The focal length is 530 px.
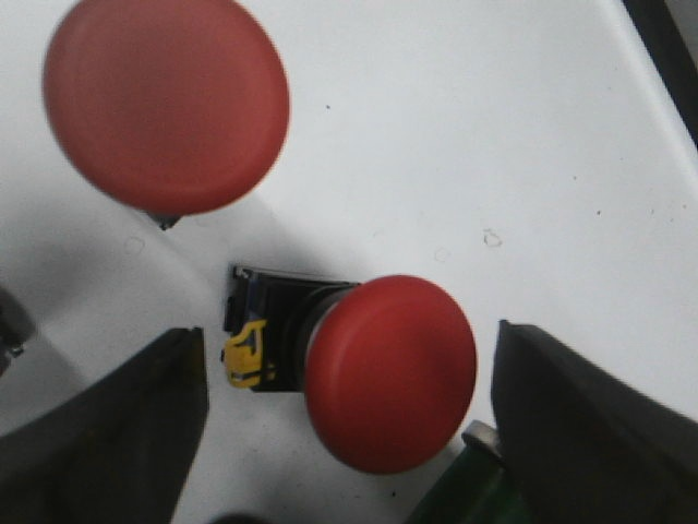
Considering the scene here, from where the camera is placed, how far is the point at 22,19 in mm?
141

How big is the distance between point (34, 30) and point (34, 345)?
0.275ft

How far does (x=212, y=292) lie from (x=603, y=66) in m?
0.18

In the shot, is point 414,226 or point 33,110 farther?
point 414,226

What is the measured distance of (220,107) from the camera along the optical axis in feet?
0.29

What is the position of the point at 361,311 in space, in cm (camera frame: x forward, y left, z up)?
(10.1, -0.2, -1.4)

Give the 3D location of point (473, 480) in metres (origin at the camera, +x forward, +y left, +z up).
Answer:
(0.127, -0.029, -0.057)

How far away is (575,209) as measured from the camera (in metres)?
0.22

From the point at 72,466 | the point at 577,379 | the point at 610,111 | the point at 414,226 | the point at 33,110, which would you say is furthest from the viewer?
the point at 610,111

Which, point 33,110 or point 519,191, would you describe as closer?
point 33,110

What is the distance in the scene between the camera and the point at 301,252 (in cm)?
17.5

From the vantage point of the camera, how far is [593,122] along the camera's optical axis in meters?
0.23

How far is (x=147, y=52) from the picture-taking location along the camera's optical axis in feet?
0.28

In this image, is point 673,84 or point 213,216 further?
point 673,84

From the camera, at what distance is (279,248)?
0.17 m

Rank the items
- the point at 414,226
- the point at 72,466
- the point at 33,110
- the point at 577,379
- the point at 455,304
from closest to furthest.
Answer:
the point at 72,466 → the point at 577,379 → the point at 455,304 → the point at 33,110 → the point at 414,226

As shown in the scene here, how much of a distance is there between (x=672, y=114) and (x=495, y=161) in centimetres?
10.3

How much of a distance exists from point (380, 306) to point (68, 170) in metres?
0.10

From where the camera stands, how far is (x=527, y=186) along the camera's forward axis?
212 millimetres

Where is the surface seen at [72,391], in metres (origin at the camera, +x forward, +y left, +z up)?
(0.148, 0.076, -0.042)

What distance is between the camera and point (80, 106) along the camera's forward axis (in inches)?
3.15

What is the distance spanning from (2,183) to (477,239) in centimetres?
15.3

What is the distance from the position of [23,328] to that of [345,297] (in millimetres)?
95
